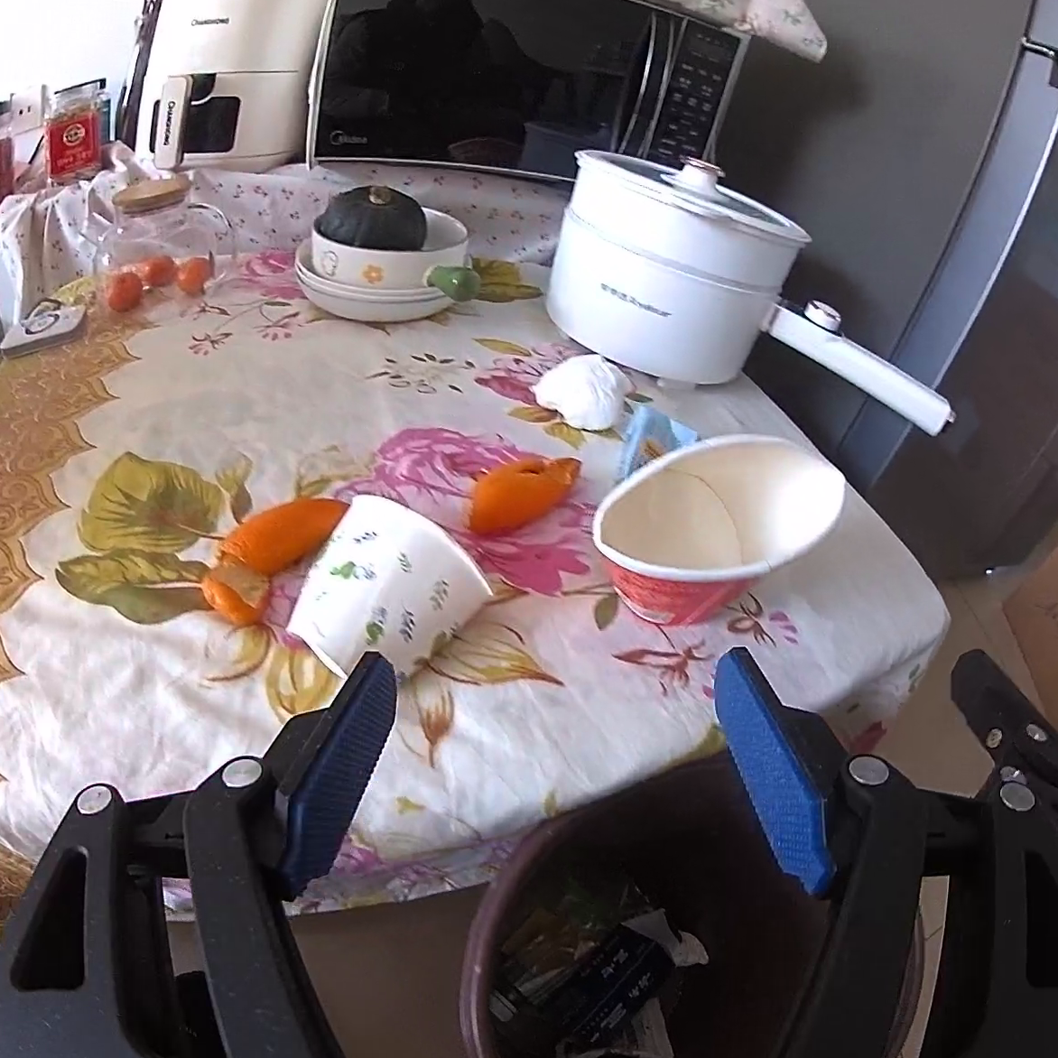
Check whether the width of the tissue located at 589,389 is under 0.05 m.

No

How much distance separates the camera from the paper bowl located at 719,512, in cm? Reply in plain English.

The paper bowl located at 719,512 has a depth from the camera of 28.8 cm.

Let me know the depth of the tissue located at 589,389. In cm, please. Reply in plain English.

The tissue located at 589,389 has a depth from the camera of 40.4 cm.

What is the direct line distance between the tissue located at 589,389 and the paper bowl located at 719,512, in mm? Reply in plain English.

The 3D distance between the tissue located at 589,389 and the paper bowl located at 719,512 comes to 161 mm.

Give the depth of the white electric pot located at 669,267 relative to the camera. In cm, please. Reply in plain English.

Seen from the camera, the white electric pot located at 669,267 lies at a depth of 41.8 cm.

